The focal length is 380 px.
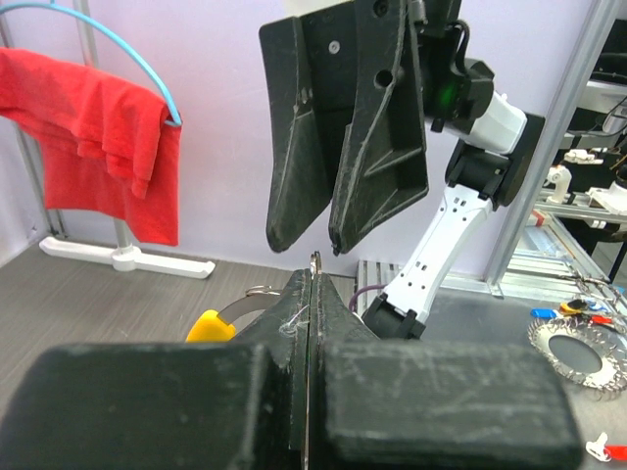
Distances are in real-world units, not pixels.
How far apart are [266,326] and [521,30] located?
2.360 feet

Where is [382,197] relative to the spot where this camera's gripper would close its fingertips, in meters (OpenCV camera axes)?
(0.036, -0.036, 0.038)

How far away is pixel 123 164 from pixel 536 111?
2.286ft

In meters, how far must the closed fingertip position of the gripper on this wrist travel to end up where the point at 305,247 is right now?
0.695

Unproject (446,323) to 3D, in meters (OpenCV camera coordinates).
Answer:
(0.252, 0.166, 0.727)

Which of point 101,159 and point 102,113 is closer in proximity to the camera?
point 102,113

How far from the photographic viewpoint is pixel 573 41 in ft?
2.011

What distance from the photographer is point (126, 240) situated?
76.5 centimetres

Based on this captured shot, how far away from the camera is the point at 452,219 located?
52.6 cm

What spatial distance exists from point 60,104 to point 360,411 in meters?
0.701

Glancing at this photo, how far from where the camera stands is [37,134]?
0.633 m

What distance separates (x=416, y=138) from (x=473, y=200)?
36.2cm

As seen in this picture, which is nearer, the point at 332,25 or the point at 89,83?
the point at 332,25

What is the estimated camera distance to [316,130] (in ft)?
0.666

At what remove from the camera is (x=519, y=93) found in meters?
0.660

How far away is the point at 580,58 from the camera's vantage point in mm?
608

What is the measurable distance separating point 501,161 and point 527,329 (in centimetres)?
39.6

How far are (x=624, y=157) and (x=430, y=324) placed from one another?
0.925 meters

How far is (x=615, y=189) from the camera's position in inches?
46.70

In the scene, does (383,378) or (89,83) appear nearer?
(383,378)

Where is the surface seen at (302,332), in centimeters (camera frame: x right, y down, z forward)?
(-0.3, 2.2, 8.9)

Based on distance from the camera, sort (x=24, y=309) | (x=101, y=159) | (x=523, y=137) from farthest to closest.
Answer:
1. (x=24, y=309)
2. (x=101, y=159)
3. (x=523, y=137)

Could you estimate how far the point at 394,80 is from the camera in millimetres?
169

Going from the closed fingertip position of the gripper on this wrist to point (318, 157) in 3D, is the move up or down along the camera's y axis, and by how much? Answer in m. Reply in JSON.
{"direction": "up", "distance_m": 0.059}

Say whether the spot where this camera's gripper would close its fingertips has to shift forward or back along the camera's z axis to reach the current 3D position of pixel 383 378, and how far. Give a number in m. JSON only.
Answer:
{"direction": "back", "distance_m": 0.116}

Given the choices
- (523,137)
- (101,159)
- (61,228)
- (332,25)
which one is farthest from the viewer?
(61,228)

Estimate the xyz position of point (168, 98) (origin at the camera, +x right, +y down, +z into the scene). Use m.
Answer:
(-0.196, -0.186, 0.514)
